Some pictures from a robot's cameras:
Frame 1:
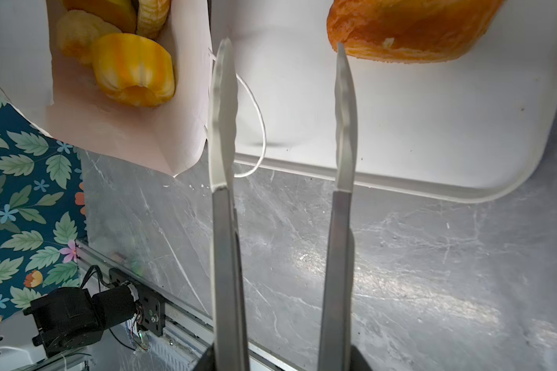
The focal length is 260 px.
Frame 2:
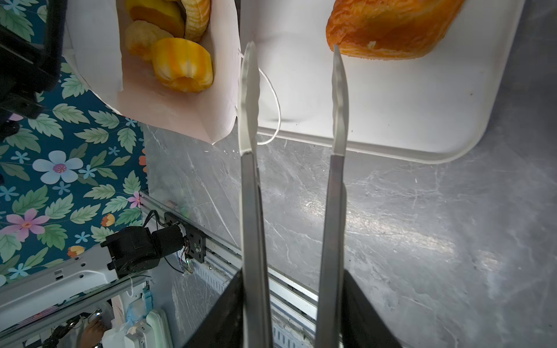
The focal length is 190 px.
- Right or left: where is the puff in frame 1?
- right
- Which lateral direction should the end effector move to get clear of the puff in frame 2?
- left
